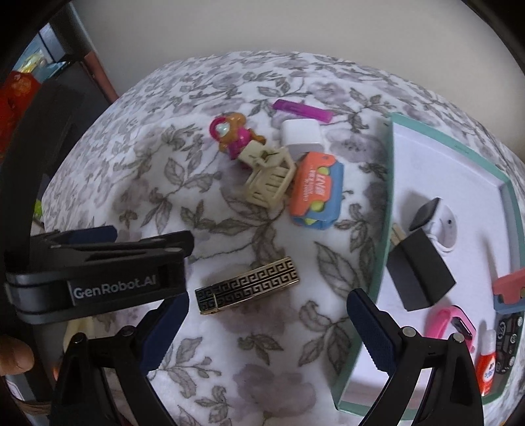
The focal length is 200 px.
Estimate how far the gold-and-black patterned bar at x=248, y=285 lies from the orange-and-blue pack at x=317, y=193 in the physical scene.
8.8 cm
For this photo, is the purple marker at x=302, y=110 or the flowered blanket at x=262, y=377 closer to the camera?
the flowered blanket
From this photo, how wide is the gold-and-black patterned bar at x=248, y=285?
1.9 cm
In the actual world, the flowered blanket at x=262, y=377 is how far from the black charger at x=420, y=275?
13.4 cm
